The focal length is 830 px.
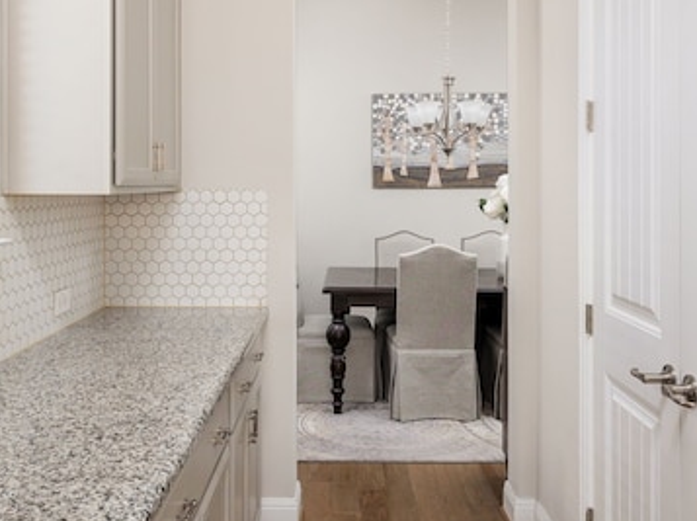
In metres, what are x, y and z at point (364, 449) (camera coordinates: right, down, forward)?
(0.08, 0.96, 4.25)

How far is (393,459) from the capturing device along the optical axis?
4.10 metres

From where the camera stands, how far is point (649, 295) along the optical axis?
2.03 metres

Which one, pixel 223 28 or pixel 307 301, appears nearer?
pixel 223 28

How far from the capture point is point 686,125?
1.78 meters

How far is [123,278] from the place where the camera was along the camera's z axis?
315cm

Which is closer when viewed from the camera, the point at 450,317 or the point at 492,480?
the point at 492,480

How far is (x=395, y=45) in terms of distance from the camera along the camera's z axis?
20.6 ft

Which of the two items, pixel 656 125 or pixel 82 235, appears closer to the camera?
pixel 656 125

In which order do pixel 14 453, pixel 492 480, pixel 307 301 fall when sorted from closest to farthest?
1. pixel 14 453
2. pixel 492 480
3. pixel 307 301

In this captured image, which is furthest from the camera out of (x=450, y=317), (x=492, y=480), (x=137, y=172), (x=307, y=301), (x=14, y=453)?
(x=307, y=301)

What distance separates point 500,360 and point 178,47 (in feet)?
8.39

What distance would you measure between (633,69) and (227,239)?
5.34ft

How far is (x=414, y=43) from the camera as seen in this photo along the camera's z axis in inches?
248

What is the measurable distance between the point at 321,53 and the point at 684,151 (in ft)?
15.7

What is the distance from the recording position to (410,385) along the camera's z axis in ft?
15.3

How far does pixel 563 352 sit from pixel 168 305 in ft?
4.75

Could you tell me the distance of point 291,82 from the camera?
3.12m

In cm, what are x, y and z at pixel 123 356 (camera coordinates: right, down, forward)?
(-61, 26, 223)

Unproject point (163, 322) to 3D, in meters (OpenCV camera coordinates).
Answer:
(-0.63, 0.21, 2.79)

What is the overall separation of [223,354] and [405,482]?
181 cm

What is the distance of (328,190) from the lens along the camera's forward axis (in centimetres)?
630

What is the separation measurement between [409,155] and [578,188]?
375cm
